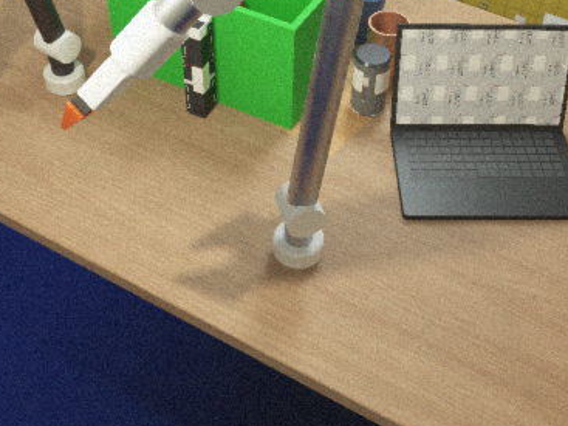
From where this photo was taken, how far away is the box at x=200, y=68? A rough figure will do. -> Roughly 1.5 m.
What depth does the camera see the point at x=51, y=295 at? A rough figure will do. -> Roughly 2.3 m.
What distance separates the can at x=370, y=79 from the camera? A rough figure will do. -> Roughly 1.5 m.
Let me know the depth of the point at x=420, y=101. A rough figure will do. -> Roughly 1.5 m.
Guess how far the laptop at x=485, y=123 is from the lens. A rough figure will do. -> Roughly 1.5 m.
